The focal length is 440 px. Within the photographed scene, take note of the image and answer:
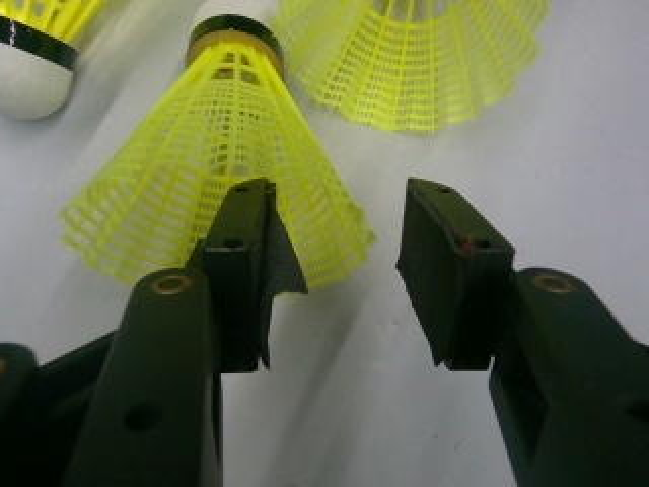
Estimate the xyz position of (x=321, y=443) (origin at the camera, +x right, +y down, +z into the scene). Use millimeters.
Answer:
(-1, 55, 122)

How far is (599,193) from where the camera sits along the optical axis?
143 millimetres

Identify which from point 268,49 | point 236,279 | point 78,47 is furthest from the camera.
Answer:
point 78,47

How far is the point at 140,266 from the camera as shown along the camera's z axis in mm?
115

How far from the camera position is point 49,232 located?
125mm

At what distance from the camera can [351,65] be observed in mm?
140

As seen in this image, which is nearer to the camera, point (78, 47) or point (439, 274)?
point (439, 274)

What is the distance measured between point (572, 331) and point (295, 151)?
2.80 inches

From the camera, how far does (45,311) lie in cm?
12.1

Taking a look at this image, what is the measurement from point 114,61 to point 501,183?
12.7 centimetres

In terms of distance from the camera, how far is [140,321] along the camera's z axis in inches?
2.51

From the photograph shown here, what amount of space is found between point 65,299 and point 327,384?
78mm

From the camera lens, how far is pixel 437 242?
85mm

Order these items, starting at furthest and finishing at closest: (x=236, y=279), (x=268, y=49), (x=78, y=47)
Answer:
(x=78, y=47) > (x=268, y=49) > (x=236, y=279)

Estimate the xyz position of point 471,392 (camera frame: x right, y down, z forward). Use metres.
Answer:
(0.043, 0.043, 0.128)

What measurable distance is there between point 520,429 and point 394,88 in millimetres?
107

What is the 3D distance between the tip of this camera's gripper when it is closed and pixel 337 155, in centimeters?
3.7

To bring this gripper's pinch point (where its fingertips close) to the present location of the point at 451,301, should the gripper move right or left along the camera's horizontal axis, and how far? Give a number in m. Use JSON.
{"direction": "right", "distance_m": 0.020}

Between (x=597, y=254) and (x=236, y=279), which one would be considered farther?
(x=597, y=254)

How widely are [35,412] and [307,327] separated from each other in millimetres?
80

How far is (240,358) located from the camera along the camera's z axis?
78 millimetres

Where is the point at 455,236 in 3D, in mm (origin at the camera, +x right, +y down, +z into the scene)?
(23, -1, 79)

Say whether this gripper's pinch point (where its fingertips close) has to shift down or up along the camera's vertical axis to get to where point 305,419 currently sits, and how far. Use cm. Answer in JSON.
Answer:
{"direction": "down", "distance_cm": 5.3}

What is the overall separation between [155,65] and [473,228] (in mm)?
110

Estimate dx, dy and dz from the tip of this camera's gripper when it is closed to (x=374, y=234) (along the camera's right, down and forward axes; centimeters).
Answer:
(1.2, 0.2, 2.4)

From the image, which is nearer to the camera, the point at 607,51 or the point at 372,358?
the point at 372,358

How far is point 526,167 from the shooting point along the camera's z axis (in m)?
0.142
